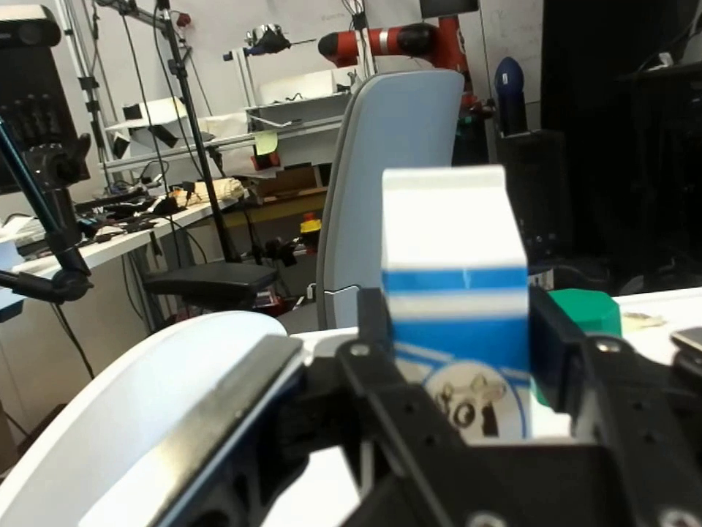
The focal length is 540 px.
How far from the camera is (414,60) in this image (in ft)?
6.706

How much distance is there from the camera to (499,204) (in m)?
0.168

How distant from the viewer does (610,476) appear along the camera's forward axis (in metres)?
0.087

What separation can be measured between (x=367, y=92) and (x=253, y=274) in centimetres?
31.9

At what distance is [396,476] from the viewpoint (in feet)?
0.278

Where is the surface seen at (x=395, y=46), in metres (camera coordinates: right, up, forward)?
(0.164, 0.801, 1.980)

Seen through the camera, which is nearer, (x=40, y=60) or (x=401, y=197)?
(x=401, y=197)

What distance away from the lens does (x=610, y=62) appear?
177.8 centimetres

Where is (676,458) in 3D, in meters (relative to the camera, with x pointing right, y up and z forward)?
(0.051, -0.030, 0.083)

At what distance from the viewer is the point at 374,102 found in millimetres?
758

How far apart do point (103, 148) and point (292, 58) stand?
2.709ft

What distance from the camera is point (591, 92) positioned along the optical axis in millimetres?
1888

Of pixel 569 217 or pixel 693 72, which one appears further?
pixel 569 217

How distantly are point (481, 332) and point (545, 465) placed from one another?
0.063 m

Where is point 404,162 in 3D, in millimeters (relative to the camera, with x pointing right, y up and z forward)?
(88, 164, 871)

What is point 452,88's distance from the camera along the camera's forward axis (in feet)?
3.003

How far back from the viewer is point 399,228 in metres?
0.163

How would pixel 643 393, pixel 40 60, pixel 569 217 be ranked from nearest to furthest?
pixel 643 393, pixel 40 60, pixel 569 217

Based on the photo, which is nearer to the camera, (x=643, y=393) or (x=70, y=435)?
(x=643, y=393)

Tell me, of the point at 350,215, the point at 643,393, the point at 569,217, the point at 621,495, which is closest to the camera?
the point at 621,495

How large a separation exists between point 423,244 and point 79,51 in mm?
2285

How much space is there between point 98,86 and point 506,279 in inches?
87.42

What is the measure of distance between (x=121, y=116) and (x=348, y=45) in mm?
973
